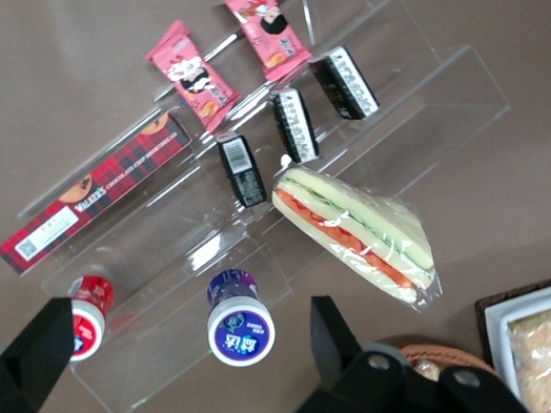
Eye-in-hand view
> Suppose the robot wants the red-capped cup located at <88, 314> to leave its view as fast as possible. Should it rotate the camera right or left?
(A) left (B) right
(B)
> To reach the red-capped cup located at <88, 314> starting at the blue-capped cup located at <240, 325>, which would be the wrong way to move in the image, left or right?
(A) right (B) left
(A)
